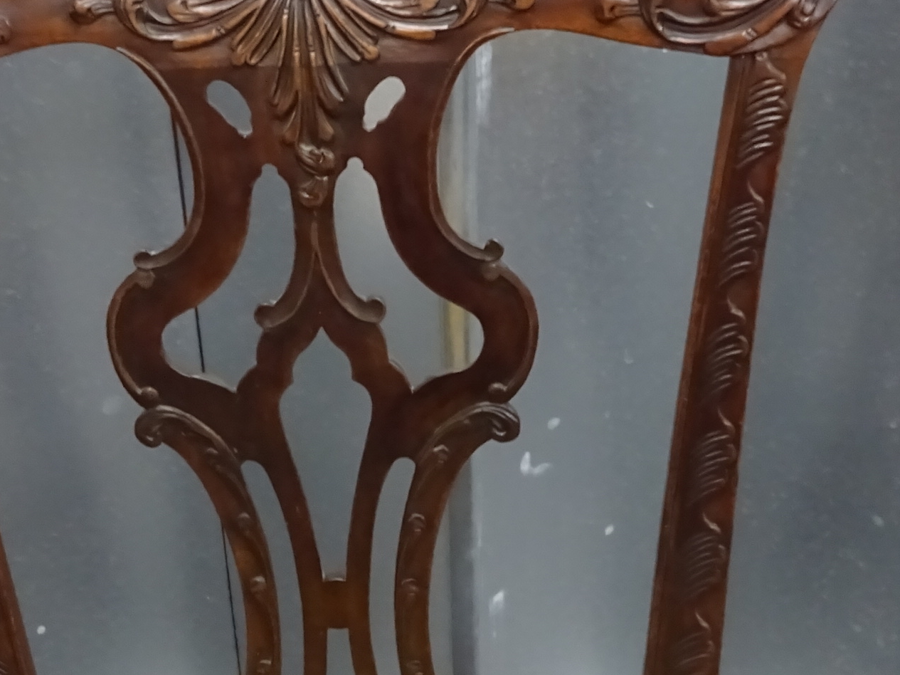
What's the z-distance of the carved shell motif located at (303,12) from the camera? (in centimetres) Estimated at 95 centimetres.
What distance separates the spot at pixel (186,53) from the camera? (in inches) About 38 inches from the camera.
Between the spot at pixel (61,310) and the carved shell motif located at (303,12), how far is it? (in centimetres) About 48 centimetres apart.
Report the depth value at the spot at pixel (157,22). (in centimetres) Close to 95 centimetres.
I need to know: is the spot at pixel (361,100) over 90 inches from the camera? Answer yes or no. No.
